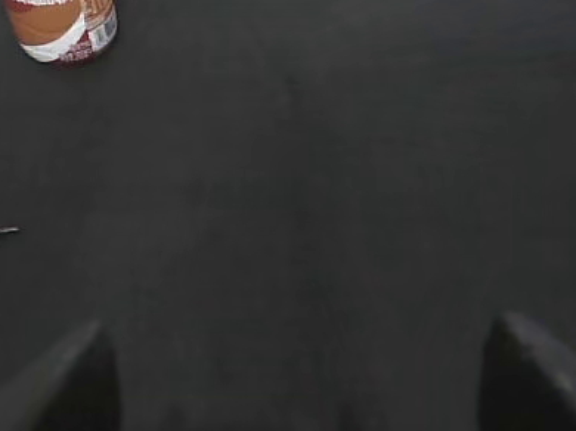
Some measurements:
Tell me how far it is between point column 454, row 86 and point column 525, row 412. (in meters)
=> About 0.315 m.
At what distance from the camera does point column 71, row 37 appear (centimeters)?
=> I'd estimate 38.0 cm.
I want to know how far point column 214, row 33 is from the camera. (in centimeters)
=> About 41.4 cm.
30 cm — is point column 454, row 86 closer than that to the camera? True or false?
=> False
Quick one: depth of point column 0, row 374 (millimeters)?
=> Its depth is about 292 mm.
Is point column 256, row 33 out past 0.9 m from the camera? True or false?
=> False
